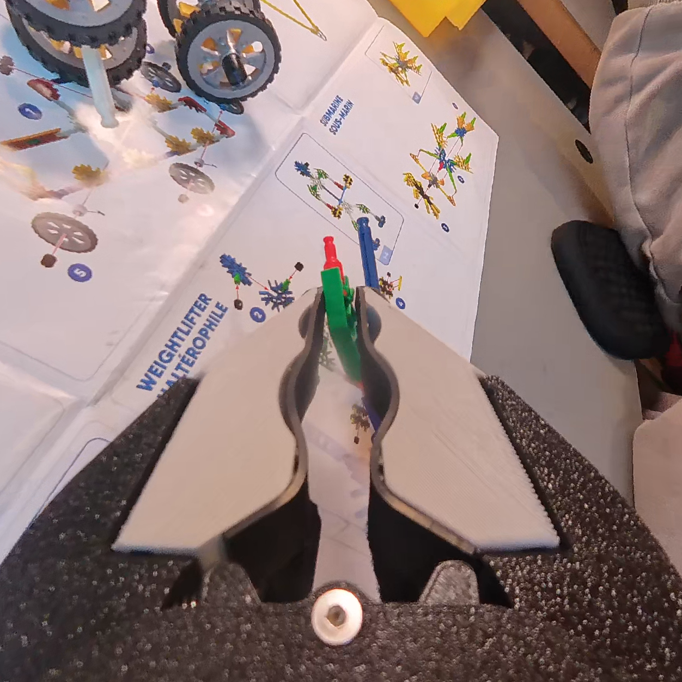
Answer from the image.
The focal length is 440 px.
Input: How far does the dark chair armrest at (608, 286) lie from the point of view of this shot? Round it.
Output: 35cm
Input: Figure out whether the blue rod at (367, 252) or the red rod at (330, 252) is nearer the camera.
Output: the red rod
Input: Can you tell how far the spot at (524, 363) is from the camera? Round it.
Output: 27cm
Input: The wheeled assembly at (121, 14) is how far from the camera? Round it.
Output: 14cm
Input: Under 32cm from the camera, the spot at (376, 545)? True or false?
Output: true
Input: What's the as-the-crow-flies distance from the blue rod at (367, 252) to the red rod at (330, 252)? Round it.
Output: 5cm
